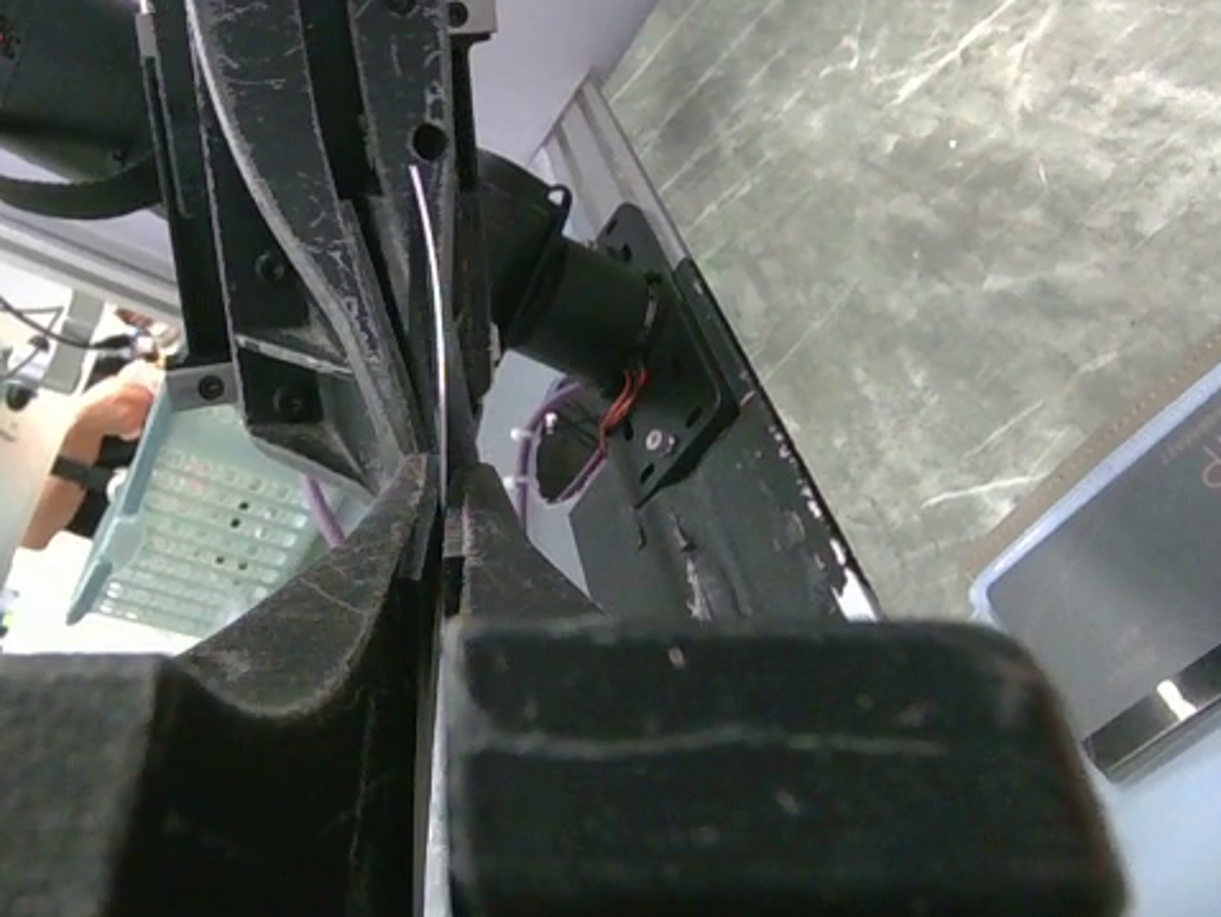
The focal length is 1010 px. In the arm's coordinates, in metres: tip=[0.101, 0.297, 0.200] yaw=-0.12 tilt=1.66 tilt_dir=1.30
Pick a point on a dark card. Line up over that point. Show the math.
Dark card: pixel (1163, 542)
Where the gripper would land: (1213, 768)
Error right in the image ~ 0.018 m (as if seen from straight overhead; perspective puts the point's pixel left of the landing spot)
Error up in the image ~ 0.045 m
Image right, in the arm's axes = (cos(yaw), sin(yaw)) = (cos(-0.12), sin(-0.12)) = (0.993, -0.120)
Image up, in the arm's axes = (-sin(yaw), cos(yaw)) = (0.120, 0.993)
Move = error right * image right + error up * image up = 0.018 * (0.993, -0.120) + 0.045 * (0.120, 0.993) = (0.023, 0.043) m
New position = tip + move = (0.101, 0.297) + (0.023, 0.043) = (0.124, 0.340) m
Length of the move = sqrt(0.023**2 + 0.043**2) = 0.049 m
Lined up before the move (within 0.02 m)? 0.049 >= 0.02, so no
